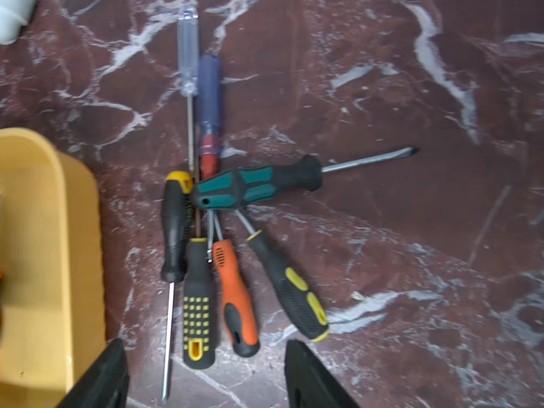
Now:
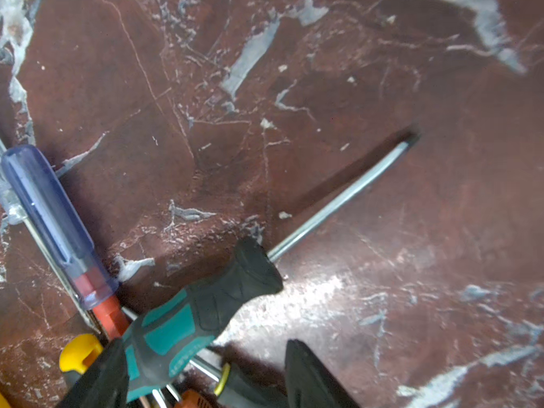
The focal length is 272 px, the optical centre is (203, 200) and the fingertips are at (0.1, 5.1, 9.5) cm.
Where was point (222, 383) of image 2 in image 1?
[255, 234]
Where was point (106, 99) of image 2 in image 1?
[266, 59]
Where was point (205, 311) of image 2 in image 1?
[277, 174]
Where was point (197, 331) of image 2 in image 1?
[270, 181]
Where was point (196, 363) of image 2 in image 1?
[244, 217]
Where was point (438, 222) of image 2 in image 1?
[412, 200]
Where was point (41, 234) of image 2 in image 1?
[194, 105]
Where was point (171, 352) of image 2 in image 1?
[252, 184]
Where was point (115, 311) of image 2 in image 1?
[215, 164]
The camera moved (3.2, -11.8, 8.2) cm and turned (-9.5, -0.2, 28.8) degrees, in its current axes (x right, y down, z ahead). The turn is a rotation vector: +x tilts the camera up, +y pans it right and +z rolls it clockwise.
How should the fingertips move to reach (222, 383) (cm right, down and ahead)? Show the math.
Match in image 1: (255, 234)
Lens distortion: small
Without the rotation = (255, 234) rotated by (9.5, 0.2, -28.8) degrees = (255, 161)
Parallax in y = 161 - 383 = -222 px
Pixels from centre = 161 - 200 = -39 px
Depth = (focal length * move down - pixels from centre * move ahead) / parallax = (272 * (-11.8) - (-39) * 8.2) / (-222) = (-3209.6 - (-319.8)) / (-222) = -2889.8 / (-222) = 13.0 cm
Right of the camera: about 0.9 cm
Down from the camera: about 8.2 cm
From the fingertips = (right, down, depth) - fingertips = (0.9, 8.2, 13.0) - (0.1, 5.1, 9.5) = (0.8, 3.1, 3.5) cm
Is that point where the fingertips would close? no
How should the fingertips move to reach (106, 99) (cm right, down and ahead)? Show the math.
Match in image 1: (266, 59)
Lens distortion: small, but non-square pixels can throw off triangulation
Estimated depth: about 13.3 cm
Right of the camera: about -4.8 cm
Down from the camera: about -4.6 cm
From the fingertips = (right, down, depth) - fingertips = (-4.8, -4.6, 13.3) - (0.1, 5.1, 9.5) = (-4.9, -9.7, 3.8) cm
Is that point where the fingertips would close? no
